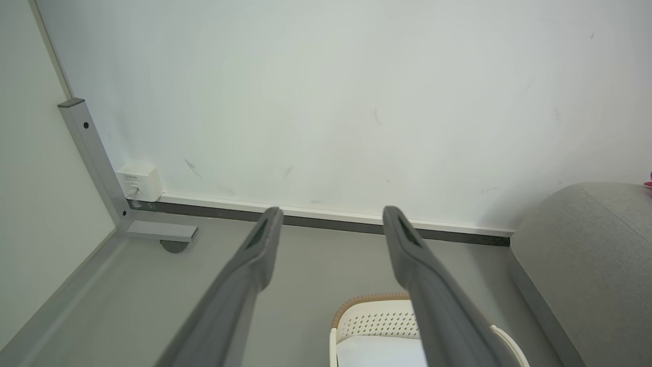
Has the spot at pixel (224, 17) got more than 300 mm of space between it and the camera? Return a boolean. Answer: true
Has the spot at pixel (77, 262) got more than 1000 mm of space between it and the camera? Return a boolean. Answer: false
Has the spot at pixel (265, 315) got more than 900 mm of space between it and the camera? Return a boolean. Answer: false
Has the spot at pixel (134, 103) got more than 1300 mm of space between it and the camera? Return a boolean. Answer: false
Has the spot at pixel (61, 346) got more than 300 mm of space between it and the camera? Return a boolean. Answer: true
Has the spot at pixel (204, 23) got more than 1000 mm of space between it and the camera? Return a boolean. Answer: false
